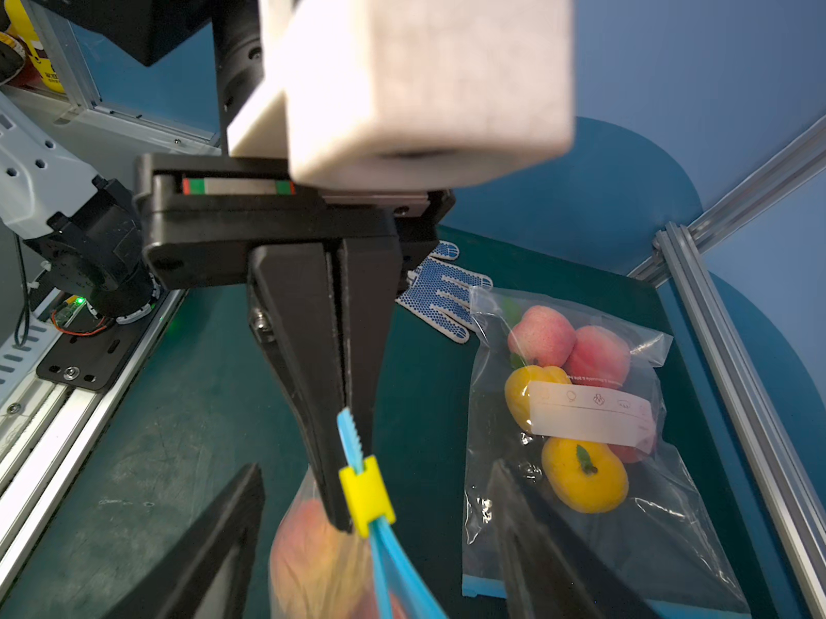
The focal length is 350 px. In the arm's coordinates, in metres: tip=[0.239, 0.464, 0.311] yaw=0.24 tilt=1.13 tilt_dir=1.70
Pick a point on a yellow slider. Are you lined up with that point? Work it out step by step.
Yellow slider: at (366, 495)
Going straight down, the gripper lands at: (373, 490)
Offset right in the picture ≈ -0.004 m
Offset up in the picture ≈ -0.003 m
Picture right, in the arm's axes = (cos(yaw), sin(yaw)) = (cos(0.24), sin(0.24)) = (0.971, 0.238)
Picture up, in the arm's axes = (-sin(yaw), cos(yaw)) = (-0.238, 0.971)
Move = offset right * picture right + offset up * picture up = -0.004 * (0.971, 0.238) + (-0.003) * (-0.238, 0.971) = (-0.003, -0.004) m
New position = tip + move = (0.239, 0.464) + (-0.003, -0.004) = (0.236, 0.460) m
Distance to move = sqrt((-0.003)^2 + (-0.004)^2) = 0.005 m
Lined up (within 0.02 m)? 0.005 < 0.02, so yes
